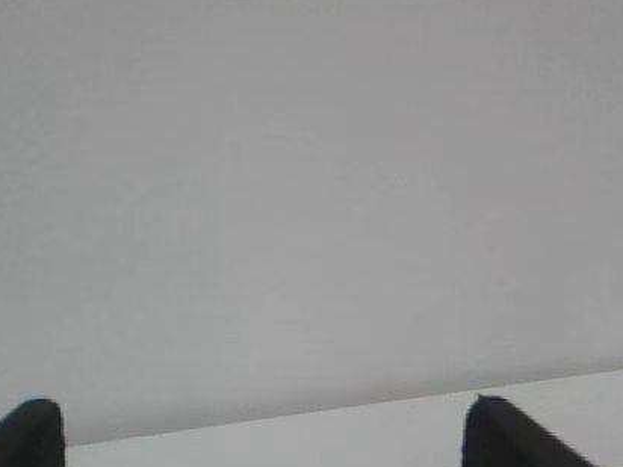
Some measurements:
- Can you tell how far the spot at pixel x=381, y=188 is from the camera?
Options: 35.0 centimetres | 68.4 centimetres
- 68.4 centimetres
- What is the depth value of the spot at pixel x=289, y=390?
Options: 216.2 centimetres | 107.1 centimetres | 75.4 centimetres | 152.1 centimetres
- 75.4 centimetres
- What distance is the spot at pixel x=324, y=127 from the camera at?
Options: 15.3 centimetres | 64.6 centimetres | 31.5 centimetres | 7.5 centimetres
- 64.6 centimetres
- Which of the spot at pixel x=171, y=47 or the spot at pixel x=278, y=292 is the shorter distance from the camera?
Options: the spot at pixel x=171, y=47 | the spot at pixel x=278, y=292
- the spot at pixel x=171, y=47
